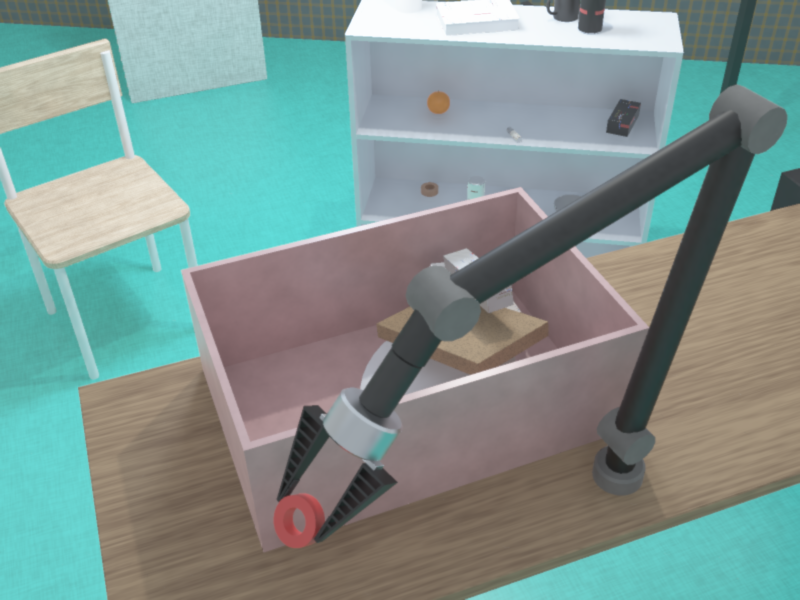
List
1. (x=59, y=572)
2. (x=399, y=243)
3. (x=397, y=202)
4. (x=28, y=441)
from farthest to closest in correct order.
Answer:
(x=397, y=202) > (x=28, y=441) > (x=59, y=572) > (x=399, y=243)

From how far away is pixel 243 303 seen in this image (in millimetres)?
1513

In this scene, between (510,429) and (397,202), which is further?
(397,202)

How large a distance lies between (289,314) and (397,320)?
0.19m

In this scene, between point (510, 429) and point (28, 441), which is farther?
point (28, 441)

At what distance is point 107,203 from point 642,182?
208.0 centimetres

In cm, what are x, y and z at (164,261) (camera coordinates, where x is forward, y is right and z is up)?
(326.4, -84.2, 13.8)

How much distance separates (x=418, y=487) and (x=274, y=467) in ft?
0.81

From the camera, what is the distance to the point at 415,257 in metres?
1.59

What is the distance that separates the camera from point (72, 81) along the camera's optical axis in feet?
8.82

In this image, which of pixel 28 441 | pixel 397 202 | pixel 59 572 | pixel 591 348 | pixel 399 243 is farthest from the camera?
pixel 397 202

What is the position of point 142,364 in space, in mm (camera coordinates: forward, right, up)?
(2862, -807, -202)

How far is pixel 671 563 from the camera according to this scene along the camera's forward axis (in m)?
2.28

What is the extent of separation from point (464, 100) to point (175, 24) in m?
1.78

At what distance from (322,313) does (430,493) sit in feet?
1.29

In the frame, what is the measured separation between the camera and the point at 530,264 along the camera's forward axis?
981 millimetres

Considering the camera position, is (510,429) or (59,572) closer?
(510,429)

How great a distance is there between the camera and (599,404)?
138.8 centimetres

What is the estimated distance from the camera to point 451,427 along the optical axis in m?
1.29

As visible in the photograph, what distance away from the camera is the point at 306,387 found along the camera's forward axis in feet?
5.06

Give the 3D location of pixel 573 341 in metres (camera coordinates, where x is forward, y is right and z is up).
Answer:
(1.537, 0.292, -0.070)

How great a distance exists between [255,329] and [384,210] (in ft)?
4.65

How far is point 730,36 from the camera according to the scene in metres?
4.30
